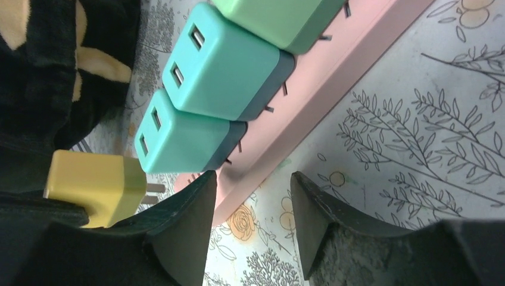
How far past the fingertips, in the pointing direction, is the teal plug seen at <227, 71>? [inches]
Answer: ~0.2 inches
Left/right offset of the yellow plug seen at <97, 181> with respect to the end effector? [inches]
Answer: left by 3.1 inches
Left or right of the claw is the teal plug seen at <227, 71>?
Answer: left
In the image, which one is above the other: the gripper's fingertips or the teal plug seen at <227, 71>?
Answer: the teal plug seen at <227, 71>
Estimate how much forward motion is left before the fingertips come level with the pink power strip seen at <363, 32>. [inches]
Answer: ~0.7 inches
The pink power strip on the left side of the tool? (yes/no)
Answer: no
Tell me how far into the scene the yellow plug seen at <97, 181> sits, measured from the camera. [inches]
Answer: ~5.0 inches
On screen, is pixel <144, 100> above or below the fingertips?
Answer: above
